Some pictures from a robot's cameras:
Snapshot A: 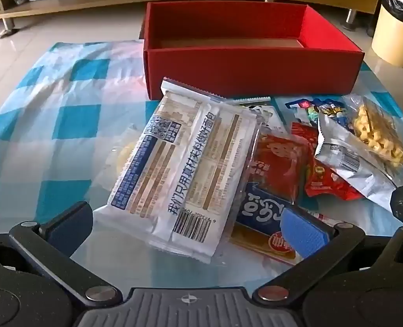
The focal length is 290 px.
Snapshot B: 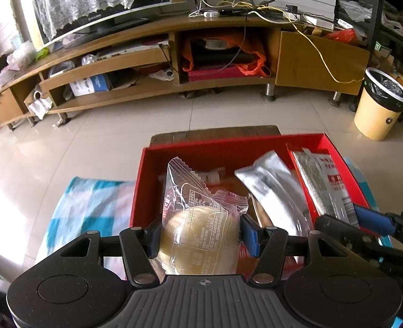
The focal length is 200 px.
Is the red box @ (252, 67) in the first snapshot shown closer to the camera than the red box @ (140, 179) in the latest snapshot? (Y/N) N.
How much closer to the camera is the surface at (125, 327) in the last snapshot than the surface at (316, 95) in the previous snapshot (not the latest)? 33.3 centimeters.
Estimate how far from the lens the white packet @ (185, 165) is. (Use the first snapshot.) 22.2 centimeters.
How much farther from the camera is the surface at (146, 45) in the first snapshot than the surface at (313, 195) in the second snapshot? 16.3 centimeters.
